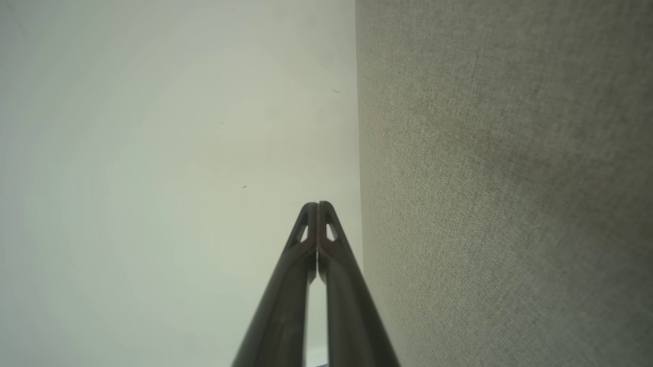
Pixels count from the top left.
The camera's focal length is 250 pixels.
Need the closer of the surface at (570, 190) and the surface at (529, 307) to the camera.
The surface at (570, 190).

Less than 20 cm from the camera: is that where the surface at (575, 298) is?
Yes.

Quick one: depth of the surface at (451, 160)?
Roughly 15.0 cm.

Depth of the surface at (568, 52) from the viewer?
Roughly 8.2 cm.

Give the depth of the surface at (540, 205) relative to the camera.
Roughly 10.0 cm.

